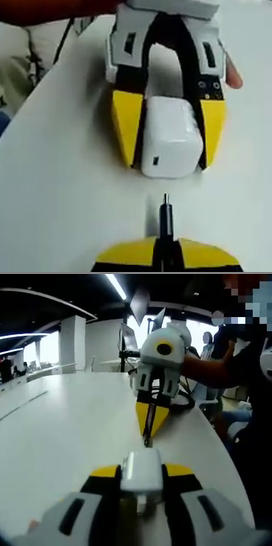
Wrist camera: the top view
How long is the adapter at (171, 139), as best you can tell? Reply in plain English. Around 5.6 cm long.
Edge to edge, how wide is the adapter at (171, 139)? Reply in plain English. 3.7 cm, roughly.
